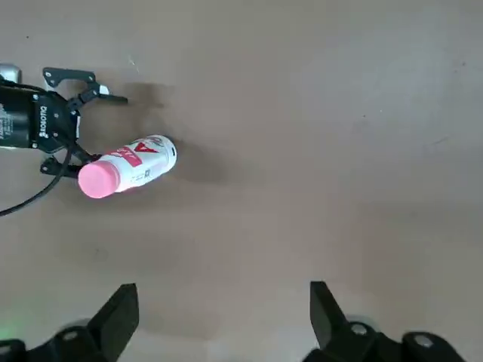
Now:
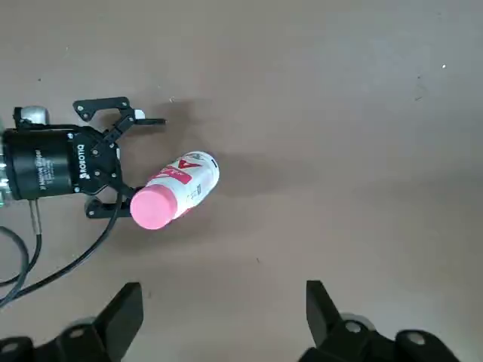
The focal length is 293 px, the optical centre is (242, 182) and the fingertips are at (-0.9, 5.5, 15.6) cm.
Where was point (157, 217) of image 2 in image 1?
[100, 189]
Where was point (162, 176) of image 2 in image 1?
[116, 154]
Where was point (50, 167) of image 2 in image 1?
[10, 121]
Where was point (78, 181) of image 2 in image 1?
[37, 138]
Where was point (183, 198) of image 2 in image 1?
[128, 179]
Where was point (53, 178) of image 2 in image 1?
[11, 131]
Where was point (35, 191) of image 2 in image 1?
out of view
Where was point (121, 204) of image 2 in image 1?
[70, 167]
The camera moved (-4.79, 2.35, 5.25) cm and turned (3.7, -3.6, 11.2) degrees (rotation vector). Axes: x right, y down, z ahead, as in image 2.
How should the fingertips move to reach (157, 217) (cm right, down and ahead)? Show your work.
In image 1: (100, 189)
Lens distortion: small
Without the rotation = (100, 189) rotated by (-3.7, 3.6, -11.2) degrees = (127, 233)
Parallax in x = 127 − 157 = -30 px
Pixels from centre = 127 − 242 = -115 px
Depth = (focal length × move right − pixels from centre × move ahead) / parallax = (293 × (-4.79) − (-115) × 5.25) / (-30) = (-1403.47 − (-603.75)) / (-30) = -799.72 / (-30) = 26.7 cm
Right of the camera = (x − centre x) × depth / focal length = (157 − 242) × 26.7 / 293 = -7.7 cm
Down from the camera = (y − centre y) × depth / focal length = (217 − 182) × 26.7 / 293 = 3.2 cm
From the fingertips = (right, down, depth) − fingertips = (-7.7, 3.2, 26.7) − (-0.9, 5.5, 15.6) = (-6.8, -2.3, 11.1) cm
Would closing now pinch that exact spot? no
